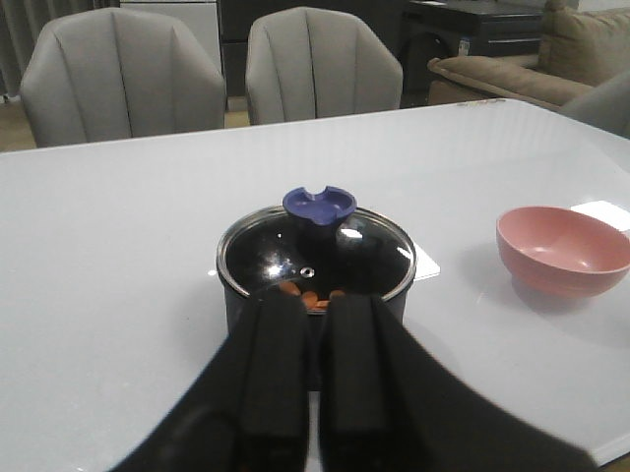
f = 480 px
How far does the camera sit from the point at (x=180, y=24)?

Looking through the camera, the point at (x=180, y=24) is about 131.4 centimeters away.

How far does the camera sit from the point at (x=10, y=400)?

Looking through the camera, the point at (x=10, y=400) is about 38.2 centimeters away.

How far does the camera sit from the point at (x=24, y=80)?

Looking through the camera, the point at (x=24, y=80) is about 112.0 centimeters away.

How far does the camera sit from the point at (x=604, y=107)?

Looking through the camera, the point at (x=604, y=107) is about 107.3 centimeters away.

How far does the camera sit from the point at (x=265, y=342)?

Looking through the camera, the point at (x=265, y=342) is about 9.1 centimeters away.

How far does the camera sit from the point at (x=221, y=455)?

Looking through the camera, the point at (x=221, y=455) is about 6.6 centimeters away.

